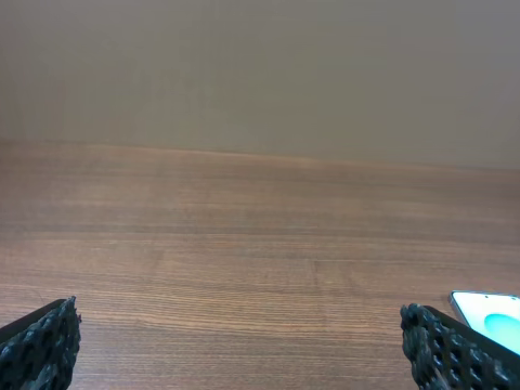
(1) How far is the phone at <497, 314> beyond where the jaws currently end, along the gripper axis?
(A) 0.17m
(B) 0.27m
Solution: (A) 0.17m
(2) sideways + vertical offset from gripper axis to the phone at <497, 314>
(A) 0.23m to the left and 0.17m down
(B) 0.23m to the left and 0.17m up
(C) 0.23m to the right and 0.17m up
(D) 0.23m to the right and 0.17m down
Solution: (D) 0.23m to the right and 0.17m down
